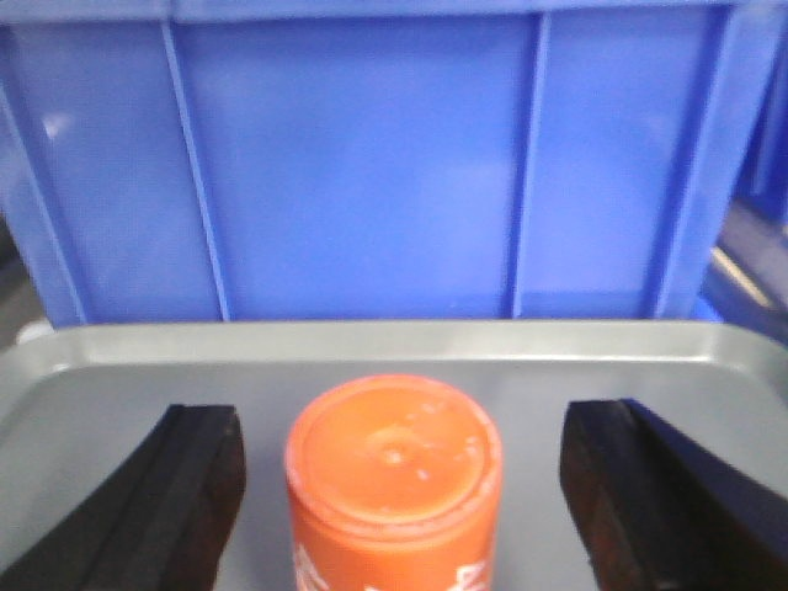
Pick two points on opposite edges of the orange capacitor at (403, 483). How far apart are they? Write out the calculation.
Real size: about 4.1 cm
Opposite edges: (288, 483), (500, 483)
Size in pixels = 500 - 288 = 212 px
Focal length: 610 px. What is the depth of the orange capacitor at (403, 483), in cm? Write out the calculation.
Distance from the camera = focal length * real size / size in pixels = 610 * 4.1 / 212 = 11.8 cm
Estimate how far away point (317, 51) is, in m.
0.233
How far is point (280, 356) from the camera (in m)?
0.285
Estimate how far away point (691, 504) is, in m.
0.083
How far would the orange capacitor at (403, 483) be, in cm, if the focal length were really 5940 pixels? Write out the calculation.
Distance from the camera = focal length * real size / size in pixels = 5940 * 4.1 / 212 = 114.9 cm
